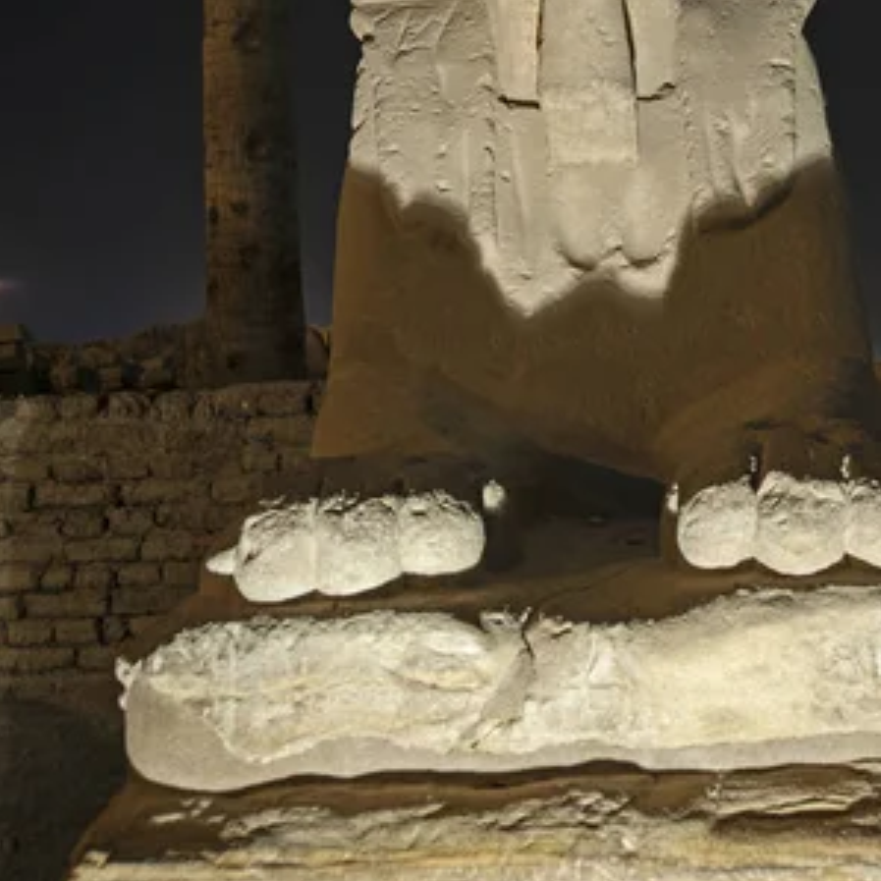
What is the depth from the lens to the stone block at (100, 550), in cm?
484.8
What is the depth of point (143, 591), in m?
4.812
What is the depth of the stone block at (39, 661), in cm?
469.5
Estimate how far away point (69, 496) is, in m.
4.887
